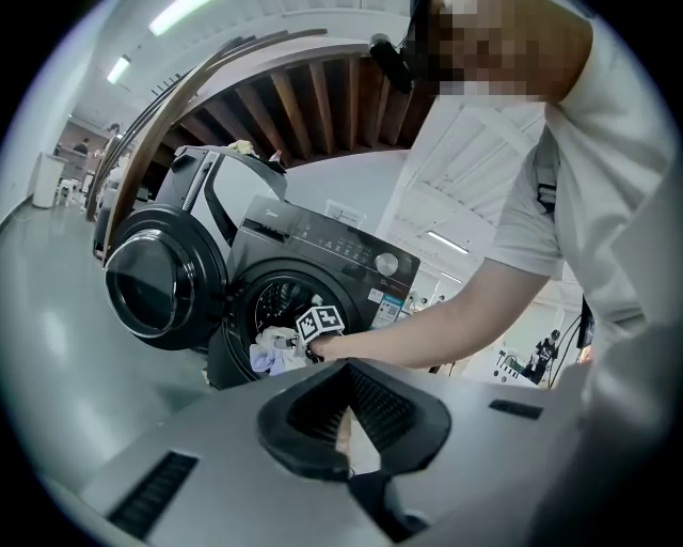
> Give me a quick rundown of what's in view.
A person in a white short-sleeved shirt is reaching toward the drum of a dark front-loading washing machine, with some light-coloured fabric at the opening. A wooden staircase is behind the machine, in a bright indoor space with a smooth grey floor. A grey surface with a black piece mounted on it fills the bottom of the view.
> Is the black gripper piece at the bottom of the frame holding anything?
Nothing that I can see.
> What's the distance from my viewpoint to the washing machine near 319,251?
0.46 metres.
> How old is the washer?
I can't tell its age from a photo.
